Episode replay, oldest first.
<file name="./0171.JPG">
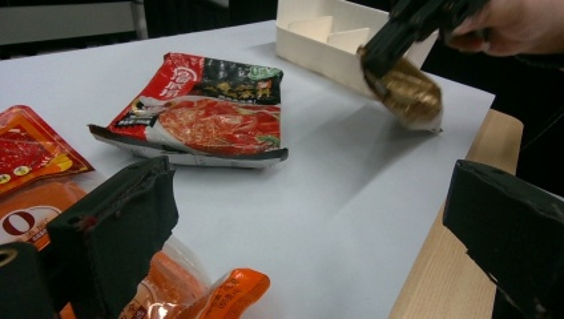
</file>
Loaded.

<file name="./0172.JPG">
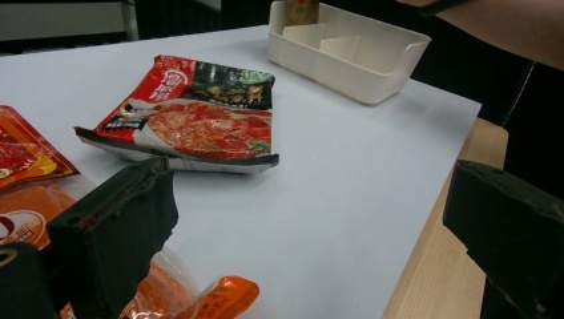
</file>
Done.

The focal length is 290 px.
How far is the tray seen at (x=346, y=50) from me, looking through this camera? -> 48.8 centimetres.
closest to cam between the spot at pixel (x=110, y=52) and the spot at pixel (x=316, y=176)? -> The spot at pixel (x=316, y=176).
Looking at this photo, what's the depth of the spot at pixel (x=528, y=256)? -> 6.3 centimetres.
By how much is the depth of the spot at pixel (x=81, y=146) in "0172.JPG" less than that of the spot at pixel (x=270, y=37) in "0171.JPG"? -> 33.5 centimetres.
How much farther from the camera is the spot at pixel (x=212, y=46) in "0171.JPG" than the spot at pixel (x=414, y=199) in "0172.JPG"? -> 23.5 centimetres.
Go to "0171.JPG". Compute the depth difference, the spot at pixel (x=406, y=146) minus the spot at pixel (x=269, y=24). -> -34.9 centimetres.
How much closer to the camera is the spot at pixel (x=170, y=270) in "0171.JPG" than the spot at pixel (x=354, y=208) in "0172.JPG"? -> 8.3 centimetres.
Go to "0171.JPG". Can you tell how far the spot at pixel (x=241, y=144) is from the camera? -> 23.2 centimetres.
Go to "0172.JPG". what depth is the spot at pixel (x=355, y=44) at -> 50.7 centimetres.
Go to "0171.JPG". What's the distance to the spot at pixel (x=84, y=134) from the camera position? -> 26.4 centimetres.
